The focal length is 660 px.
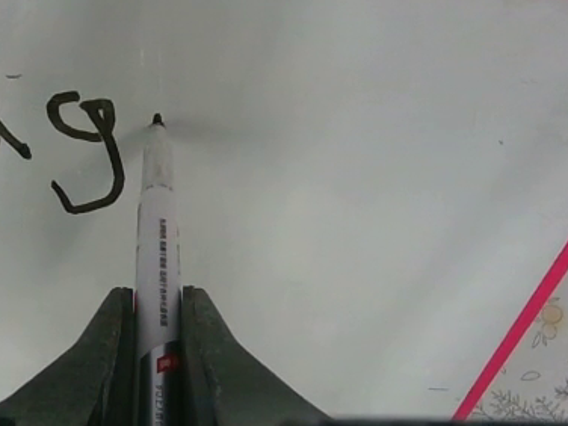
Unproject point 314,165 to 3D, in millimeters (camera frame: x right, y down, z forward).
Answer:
(8, -14, 203)

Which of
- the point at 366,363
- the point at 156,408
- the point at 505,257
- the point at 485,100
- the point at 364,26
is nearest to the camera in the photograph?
the point at 156,408

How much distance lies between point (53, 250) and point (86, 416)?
0.144 m

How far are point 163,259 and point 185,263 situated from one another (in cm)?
8.6

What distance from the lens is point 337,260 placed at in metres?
0.233

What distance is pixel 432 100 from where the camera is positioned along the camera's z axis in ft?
0.643

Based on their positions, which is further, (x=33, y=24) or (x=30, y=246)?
(x=30, y=246)

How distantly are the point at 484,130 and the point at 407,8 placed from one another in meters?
0.051

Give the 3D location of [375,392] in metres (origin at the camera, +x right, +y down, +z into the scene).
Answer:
(0.038, 0.077, 0.292)

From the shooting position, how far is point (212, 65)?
174mm

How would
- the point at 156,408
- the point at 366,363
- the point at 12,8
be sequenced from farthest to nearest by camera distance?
the point at 366,363, the point at 12,8, the point at 156,408

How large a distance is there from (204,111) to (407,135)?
0.061m

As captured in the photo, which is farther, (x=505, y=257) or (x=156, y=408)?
(x=505, y=257)

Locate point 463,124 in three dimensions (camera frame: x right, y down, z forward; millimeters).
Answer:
(51, -26, 204)

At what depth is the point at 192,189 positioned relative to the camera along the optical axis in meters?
0.200

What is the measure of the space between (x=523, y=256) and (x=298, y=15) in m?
0.131

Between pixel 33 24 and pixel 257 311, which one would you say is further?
pixel 257 311

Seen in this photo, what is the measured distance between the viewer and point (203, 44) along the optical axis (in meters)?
0.169

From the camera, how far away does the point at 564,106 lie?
0.208m

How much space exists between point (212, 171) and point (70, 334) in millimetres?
92

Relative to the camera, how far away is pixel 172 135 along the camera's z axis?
18.6 cm

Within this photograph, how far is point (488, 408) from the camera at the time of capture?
0.409 metres

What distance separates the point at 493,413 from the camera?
40.9cm
